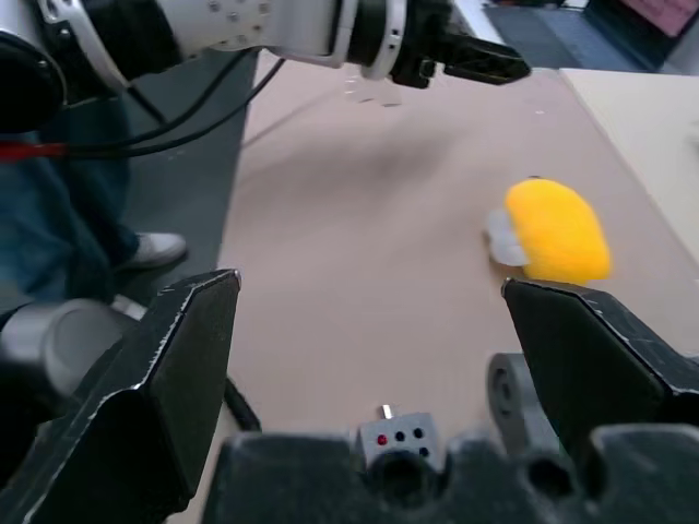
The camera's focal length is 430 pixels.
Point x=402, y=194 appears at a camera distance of 37 cm.
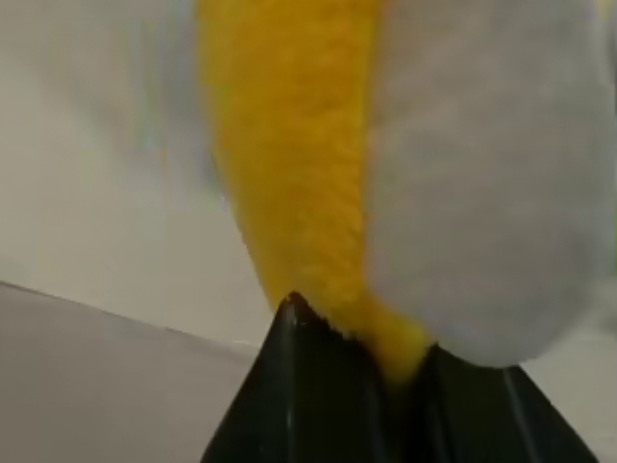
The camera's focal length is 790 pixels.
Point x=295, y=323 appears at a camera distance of 7 cm.
